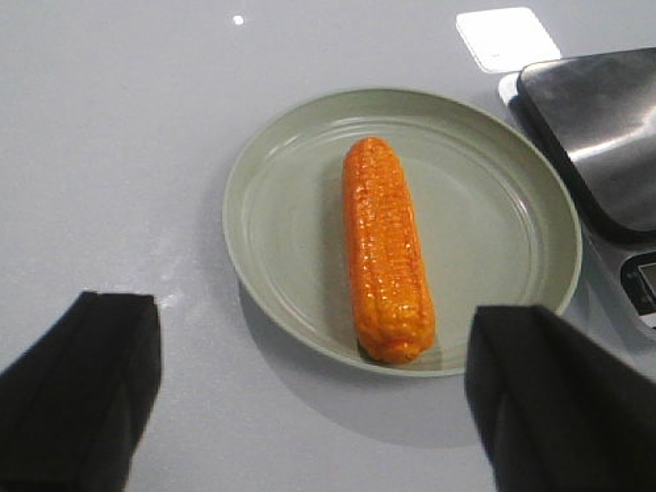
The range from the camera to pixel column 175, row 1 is 19.6 inches.
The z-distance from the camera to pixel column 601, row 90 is 16.2 inches.
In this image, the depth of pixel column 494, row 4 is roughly 20.5 inches.
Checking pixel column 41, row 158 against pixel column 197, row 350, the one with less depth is pixel column 197, row 350.
